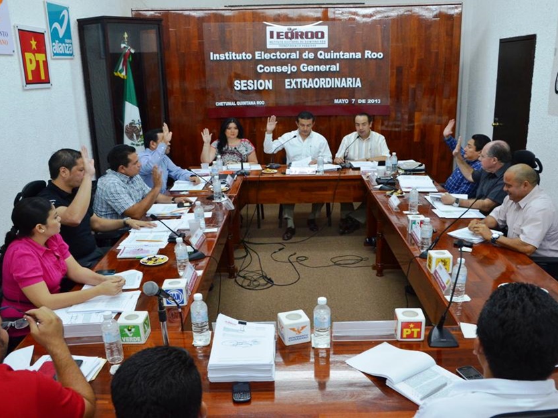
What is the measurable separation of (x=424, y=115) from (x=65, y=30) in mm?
3894

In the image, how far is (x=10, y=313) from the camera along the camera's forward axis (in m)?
2.03

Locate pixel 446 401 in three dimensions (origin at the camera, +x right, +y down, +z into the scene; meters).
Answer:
(0.35, 0.40, 1.02)

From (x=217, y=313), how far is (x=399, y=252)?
1262mm

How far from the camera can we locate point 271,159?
5.72 metres

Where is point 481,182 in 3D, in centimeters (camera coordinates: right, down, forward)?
(140, -18, 335)

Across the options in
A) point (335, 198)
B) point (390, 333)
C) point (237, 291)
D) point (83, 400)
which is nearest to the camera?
point (83, 400)

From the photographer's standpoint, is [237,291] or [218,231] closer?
[218,231]

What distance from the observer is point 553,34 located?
13.8ft

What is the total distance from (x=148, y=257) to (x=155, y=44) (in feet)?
11.9

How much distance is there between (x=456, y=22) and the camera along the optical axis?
5.48 metres

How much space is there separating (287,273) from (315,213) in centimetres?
116

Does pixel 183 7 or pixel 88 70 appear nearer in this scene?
pixel 88 70

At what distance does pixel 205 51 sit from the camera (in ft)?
18.4

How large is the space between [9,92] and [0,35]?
387 millimetres

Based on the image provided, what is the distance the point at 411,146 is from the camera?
19.2 feet

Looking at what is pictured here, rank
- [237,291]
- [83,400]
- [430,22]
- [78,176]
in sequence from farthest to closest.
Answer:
[430,22] > [237,291] > [78,176] > [83,400]

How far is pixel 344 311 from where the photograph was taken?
322 centimetres

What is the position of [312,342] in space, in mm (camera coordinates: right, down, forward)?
(112, 446, 1636)

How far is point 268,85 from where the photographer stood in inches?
225

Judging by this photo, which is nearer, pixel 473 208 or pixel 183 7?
pixel 473 208

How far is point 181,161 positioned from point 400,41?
292cm

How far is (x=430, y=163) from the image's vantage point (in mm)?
5899
